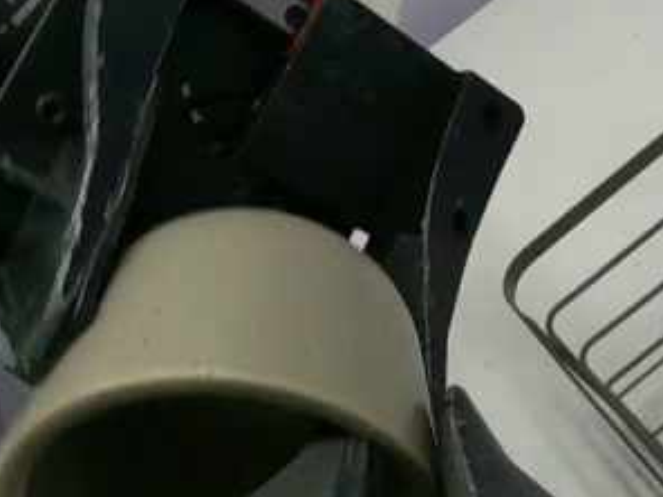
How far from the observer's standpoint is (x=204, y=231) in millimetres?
143

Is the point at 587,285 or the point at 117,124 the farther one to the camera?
the point at 587,285

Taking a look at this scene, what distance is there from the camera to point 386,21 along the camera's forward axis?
0.227 metres

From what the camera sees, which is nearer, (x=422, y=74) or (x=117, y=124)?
(x=117, y=124)

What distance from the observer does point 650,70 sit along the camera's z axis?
613mm

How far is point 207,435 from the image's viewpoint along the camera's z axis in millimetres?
167

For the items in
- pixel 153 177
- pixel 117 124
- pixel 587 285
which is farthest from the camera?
pixel 587 285

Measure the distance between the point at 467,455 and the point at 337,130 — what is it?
129 millimetres

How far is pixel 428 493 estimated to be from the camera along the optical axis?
13.0 cm

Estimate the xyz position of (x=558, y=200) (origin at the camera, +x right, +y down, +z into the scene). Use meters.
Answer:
(0.152, -0.032, 0.580)

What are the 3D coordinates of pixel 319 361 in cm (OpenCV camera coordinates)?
(-0.2, 1.6, 12.4)

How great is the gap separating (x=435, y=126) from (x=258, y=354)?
12.7 centimetres

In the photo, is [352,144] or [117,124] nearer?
[117,124]

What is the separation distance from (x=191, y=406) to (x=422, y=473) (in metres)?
0.056

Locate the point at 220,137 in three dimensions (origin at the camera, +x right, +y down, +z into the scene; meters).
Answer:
(-0.028, -0.028, 0.230)

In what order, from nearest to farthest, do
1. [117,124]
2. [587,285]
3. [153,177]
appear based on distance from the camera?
[117,124] < [153,177] < [587,285]

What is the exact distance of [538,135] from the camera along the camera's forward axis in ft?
2.089

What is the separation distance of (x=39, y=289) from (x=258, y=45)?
108 mm

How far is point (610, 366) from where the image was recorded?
0.471 metres

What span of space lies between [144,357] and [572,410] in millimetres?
385

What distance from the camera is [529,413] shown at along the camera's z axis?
48.2cm

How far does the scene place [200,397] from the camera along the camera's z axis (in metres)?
0.167
